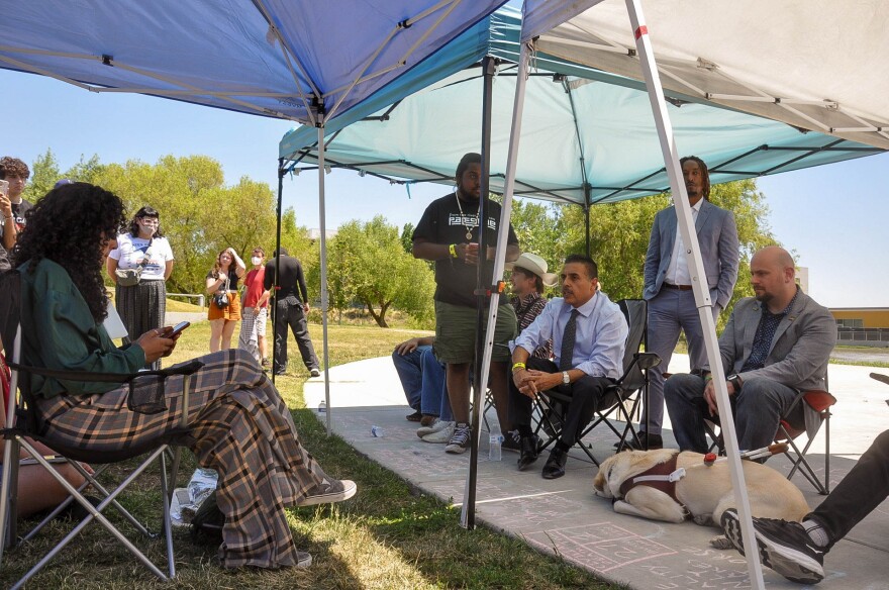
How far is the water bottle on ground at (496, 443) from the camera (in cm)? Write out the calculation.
Edges: (496, 431), (495, 461)
True size ≈ 20.0 cm
Size in the image = √((496 - 495)² + (461 - 431)²) = 30 px
Focal length ≈ 710 px
Distance from the camera = focal length · true size / size in the image = 710 · 20.0 / 30 = 473.3 cm
